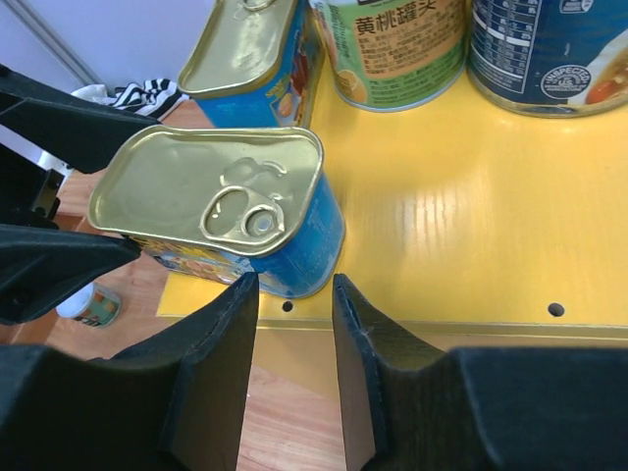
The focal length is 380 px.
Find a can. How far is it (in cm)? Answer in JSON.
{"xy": [395, 51], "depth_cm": 17.2}
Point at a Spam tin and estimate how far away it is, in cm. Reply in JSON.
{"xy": [221, 203], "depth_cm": 13.9}
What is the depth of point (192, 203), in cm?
14.5
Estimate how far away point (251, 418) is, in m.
0.490
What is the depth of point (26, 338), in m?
0.634
